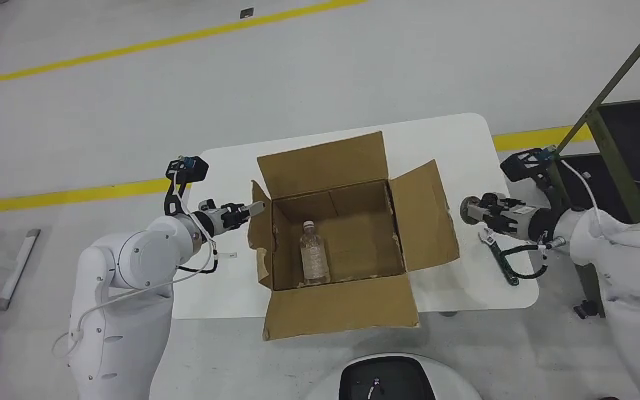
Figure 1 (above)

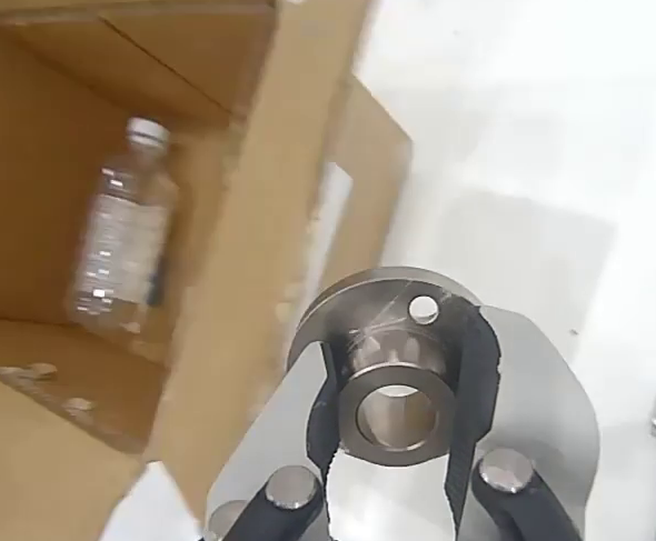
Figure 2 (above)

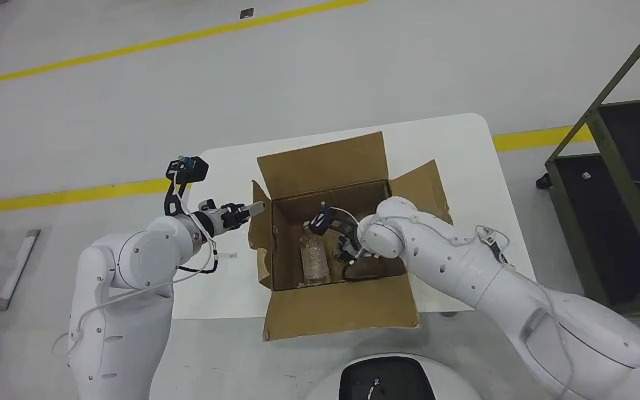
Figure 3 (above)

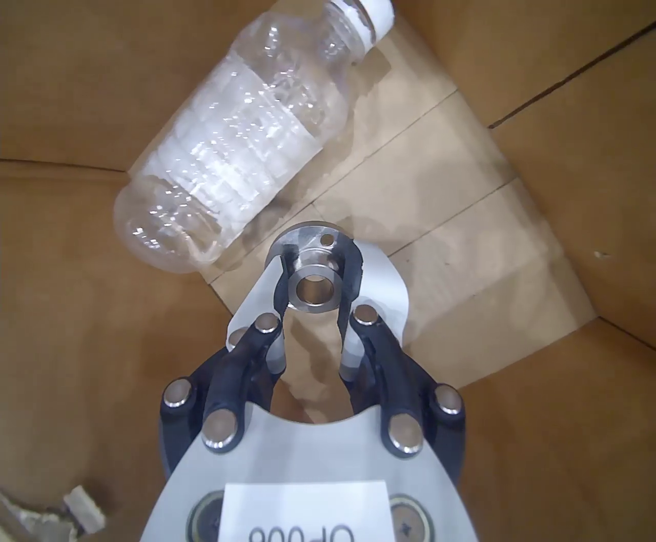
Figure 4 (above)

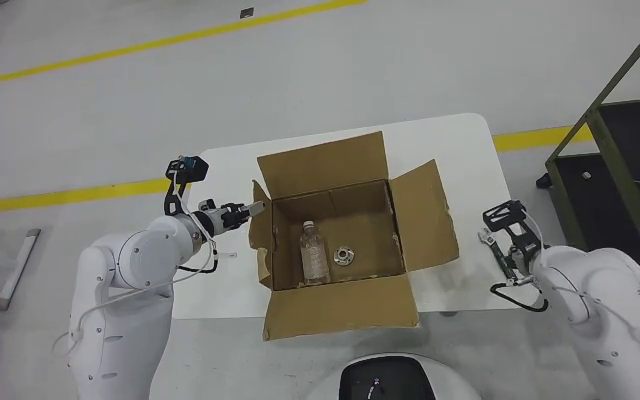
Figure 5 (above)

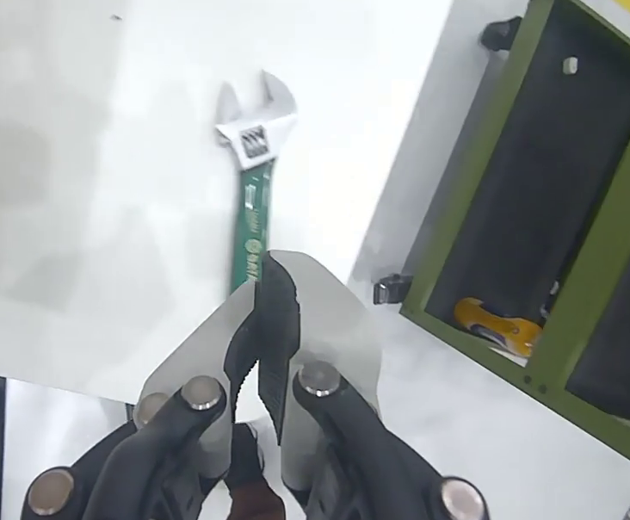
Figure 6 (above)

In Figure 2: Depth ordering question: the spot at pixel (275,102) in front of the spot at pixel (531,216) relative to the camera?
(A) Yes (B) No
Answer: A
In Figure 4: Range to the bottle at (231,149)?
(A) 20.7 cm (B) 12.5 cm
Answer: B
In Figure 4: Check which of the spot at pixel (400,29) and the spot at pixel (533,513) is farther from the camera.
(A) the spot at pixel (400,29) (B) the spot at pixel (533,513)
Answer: A
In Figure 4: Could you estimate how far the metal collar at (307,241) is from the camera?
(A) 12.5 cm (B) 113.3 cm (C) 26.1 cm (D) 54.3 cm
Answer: A
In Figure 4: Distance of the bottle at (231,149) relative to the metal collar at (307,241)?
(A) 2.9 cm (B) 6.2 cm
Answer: B
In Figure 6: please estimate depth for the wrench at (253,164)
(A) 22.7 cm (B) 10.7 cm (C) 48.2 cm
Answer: A
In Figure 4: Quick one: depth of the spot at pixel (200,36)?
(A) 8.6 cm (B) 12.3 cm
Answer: B
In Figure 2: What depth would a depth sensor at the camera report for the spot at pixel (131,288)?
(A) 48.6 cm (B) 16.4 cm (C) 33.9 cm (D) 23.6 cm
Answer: A
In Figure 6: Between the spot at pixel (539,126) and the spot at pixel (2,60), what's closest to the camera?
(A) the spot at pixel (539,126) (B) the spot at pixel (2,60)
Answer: B
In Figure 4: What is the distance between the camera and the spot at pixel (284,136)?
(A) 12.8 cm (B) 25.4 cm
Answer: A
